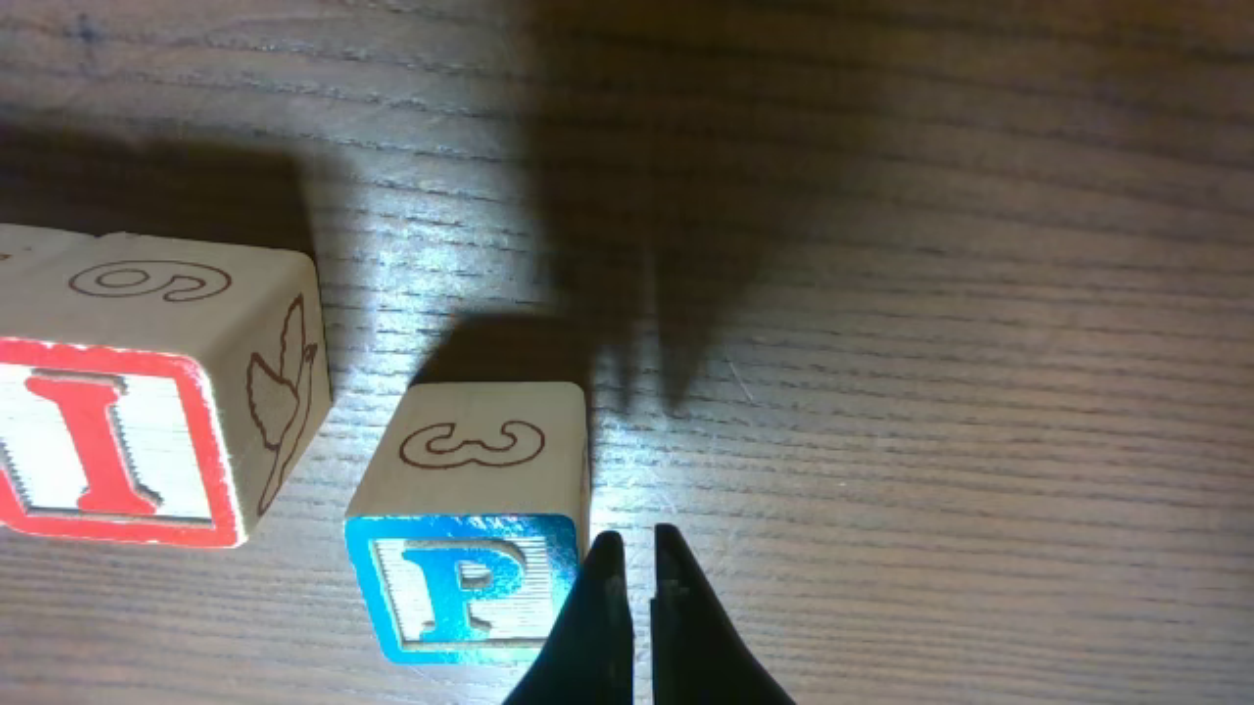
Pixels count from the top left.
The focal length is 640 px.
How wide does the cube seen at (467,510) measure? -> 3.2 cm.
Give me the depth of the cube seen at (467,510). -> 8.2 cm.
